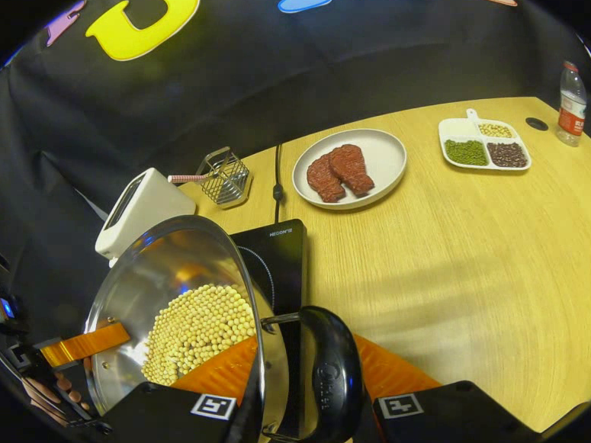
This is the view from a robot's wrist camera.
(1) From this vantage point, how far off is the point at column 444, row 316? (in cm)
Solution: 21.7
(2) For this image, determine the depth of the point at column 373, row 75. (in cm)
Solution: 43.5
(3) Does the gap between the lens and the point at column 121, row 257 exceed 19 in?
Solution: No.
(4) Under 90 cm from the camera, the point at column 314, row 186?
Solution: Yes.
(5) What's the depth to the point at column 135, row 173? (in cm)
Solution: 64.3
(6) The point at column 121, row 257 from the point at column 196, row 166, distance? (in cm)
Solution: 49.3
